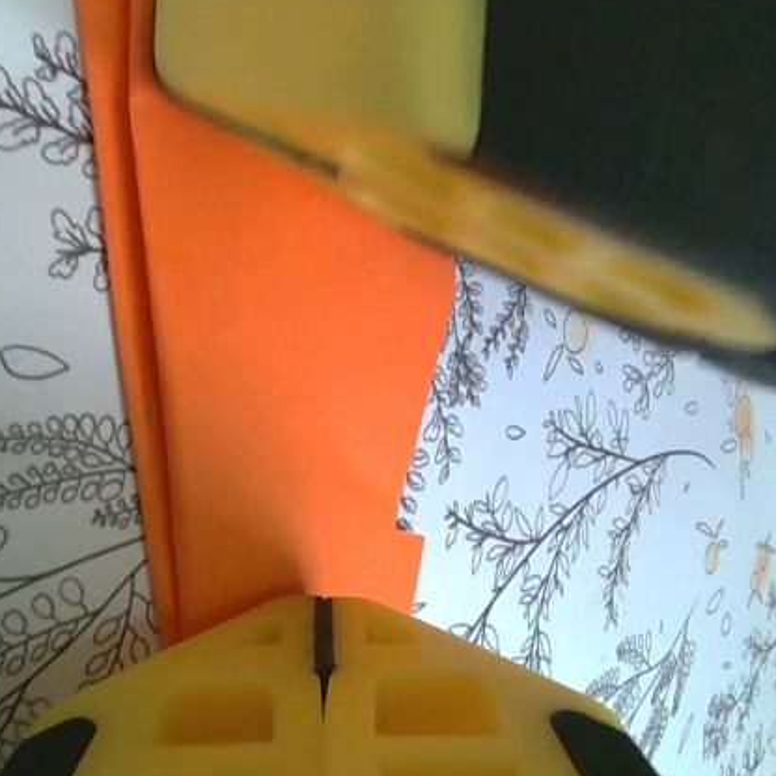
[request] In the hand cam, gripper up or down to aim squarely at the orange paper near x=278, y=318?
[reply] Looks like up.
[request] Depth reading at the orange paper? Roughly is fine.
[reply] The camera is 0.09 metres from the orange paper.
